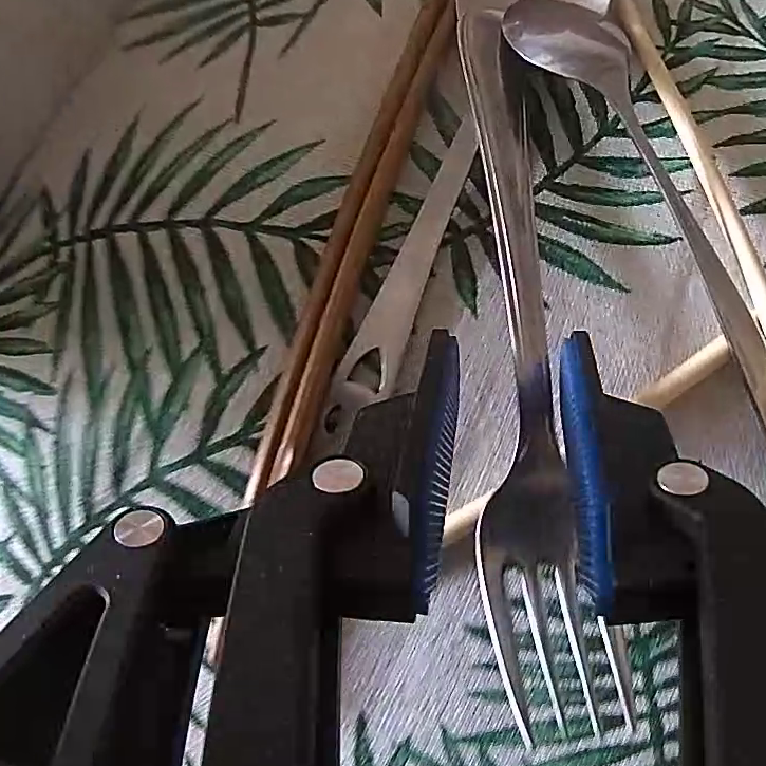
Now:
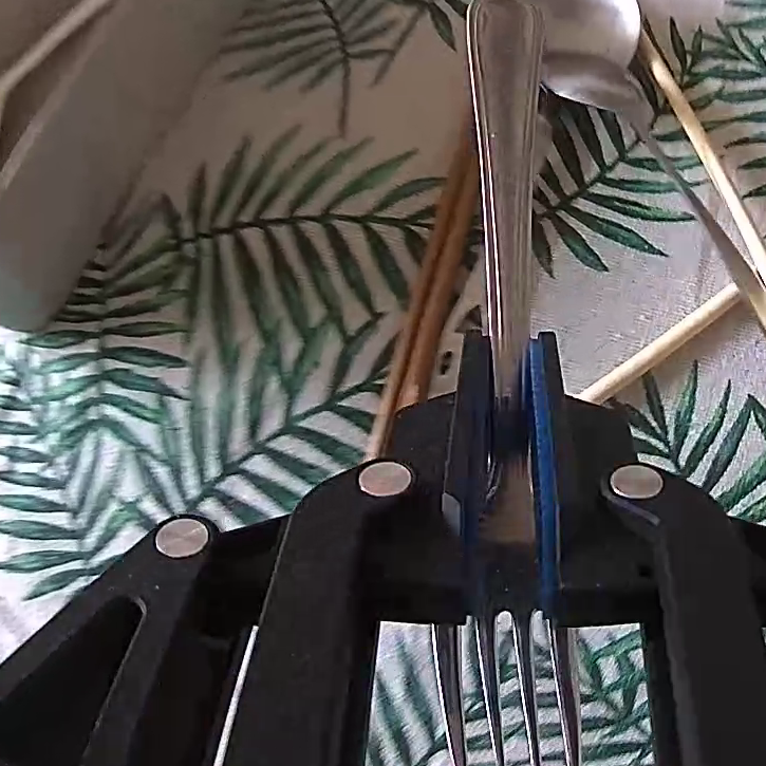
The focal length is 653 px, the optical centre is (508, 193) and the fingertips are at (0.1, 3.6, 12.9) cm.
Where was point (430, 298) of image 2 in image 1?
[320, 331]
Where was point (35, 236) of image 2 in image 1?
out of view
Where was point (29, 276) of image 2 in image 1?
out of view
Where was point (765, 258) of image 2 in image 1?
out of view
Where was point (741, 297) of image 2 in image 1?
[729, 354]
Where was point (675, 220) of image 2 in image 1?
[643, 243]
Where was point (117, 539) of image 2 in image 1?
out of view
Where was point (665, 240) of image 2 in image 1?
[627, 270]
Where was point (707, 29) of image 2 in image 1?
out of view
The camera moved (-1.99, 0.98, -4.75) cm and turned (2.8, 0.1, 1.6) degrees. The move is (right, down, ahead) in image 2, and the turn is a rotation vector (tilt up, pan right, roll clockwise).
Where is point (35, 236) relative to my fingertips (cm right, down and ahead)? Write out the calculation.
Same point in image 1: out of view, so can't triangulate
Depth by eye ~ 17.2 cm
Right of the camera ~ -15.5 cm
Down from the camera ~ 1.4 cm
From the fingertips = (right, down, depth) - fingertips = (-15.5, 1.4, 17.2) - (0.1, 3.6, 12.9) = (-15.6, -2.2, 4.3) cm
If I closed now, would that point be between the fingertips? no
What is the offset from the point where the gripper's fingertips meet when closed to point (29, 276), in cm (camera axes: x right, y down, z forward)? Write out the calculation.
Same point in image 1: out of view, so can't triangulate
Depth by eye ~ 17.3 cm
Right of the camera ~ -16.0 cm
Down from the camera ~ 2.7 cm
From the fingertips = (right, down, depth) - fingertips = (-16.0, 2.7, 17.3) - (0.1, 3.6, 12.9) = (-16.1, -0.9, 4.4) cm
If I closed now, would that point be between the fingertips? no
